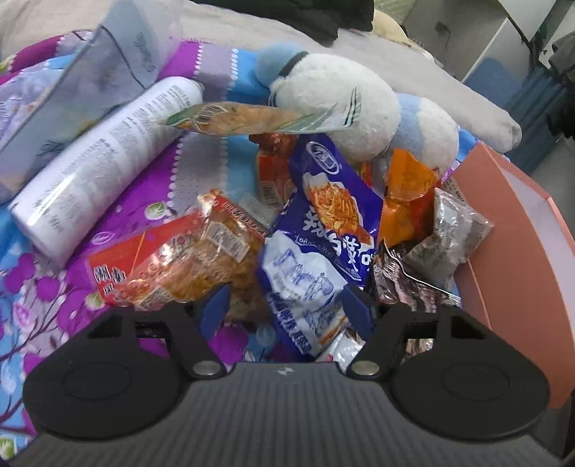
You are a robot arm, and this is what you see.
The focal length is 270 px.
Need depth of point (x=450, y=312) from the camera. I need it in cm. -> 8.1 cm
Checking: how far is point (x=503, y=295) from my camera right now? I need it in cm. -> 19.9 cm
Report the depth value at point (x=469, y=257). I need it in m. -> 0.231 m
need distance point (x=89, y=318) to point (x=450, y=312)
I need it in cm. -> 18.5 cm
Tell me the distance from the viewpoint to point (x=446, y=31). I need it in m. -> 1.419 m
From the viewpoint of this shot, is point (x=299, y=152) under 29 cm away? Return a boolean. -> true
